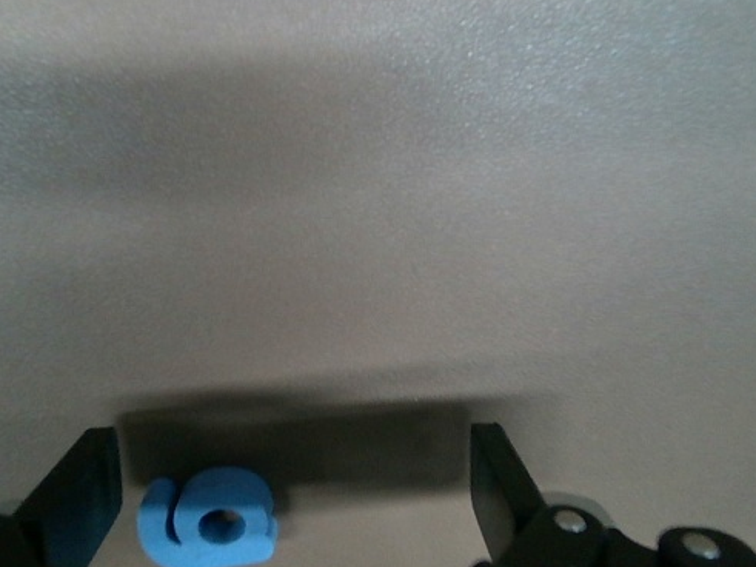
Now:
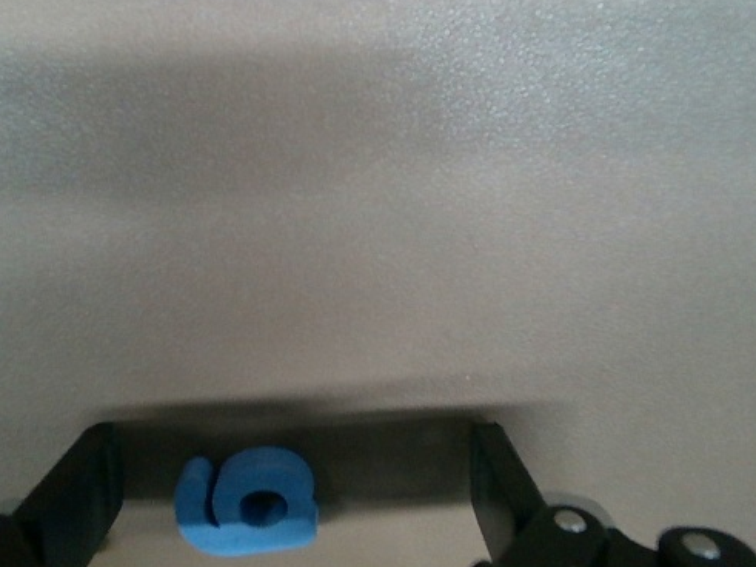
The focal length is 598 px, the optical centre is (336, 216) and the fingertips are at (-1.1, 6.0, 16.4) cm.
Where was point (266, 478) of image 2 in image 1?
[225, 498]
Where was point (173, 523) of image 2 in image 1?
[137, 539]
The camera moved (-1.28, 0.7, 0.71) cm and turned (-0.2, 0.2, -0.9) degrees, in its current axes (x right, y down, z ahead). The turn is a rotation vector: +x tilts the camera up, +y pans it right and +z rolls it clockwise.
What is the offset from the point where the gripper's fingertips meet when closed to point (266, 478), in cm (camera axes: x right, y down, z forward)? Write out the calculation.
Same point in image 1: (225, 498)
Lens distortion: small
With the camera's turn undone = (225, 498) rotated by (0.2, -0.2, 0.9) degrees = (219, 494)
Disparity in x = 219 − 266 = -47 px
Pixels from centre = 219 − 336 = -117 px
Depth = (focal length × move right − pixels from centre × move ahead) ÷ disparity = (598 × (-1.28) − (-117) × 0.71) ÷ (-47) = (-765.44 − (-83.07)) ÷ (-47) = -682.37 ÷ (-47) = 14.5 cm
Right of the camera = (x − centre x) × depth ÷ focal length = (266 − 336) × 14.5 ÷ 598 = -1.7 cm
Down from the camera = (y − centre y) × depth ÷ focal length = (478 − 216) × 14.5 ÷ 598 = 6.4 cm
Offset = (right, down, depth) − fingertips = (-1.7, 6.4, 14.5) − (-1.1, 6.0, 16.4) = (-0.6, 0.4, -1.9) cm
If I closed now, would that point be between the fingertips? yes
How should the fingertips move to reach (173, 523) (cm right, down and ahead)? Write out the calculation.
Same point in image 1: (137, 539)
Lens distortion: small
With the camera's turn undone = (137, 539) rotated by (0.2, -0.2, 0.9) degrees = (130, 534)
Disparity in x = 130 − 173 = -43 px
Pixels from centre = 130 − 336 = -206 px
Depth = (focal length × move right − pixels from centre × move ahead) ÷ disparity = (598 × (-1.28) − (-206) × 0.71) ÷ (-43) = (-765.44 − (-146.26)) ÷ (-43) = -619.18 ÷ (-43) = 14.4 cm
Right of the camera = (x − centre x) × depth ÷ focal length = (173 − 336) × 14.4 ÷ 598 = -3.9 cm
Down from the camera = (y − centre y) × depth ÷ focal length = (523 − 216) × 14.4 ÷ 598 = 7.4 cm
Offset = (right, down, depth) − fingertips = (-3.9, 7.4, 14.4) − (-1.1, 6.0, 16.4) = (-2.8, 1.4, -2.0) cm
If I closed now, would that point be between the fingertips? maybe
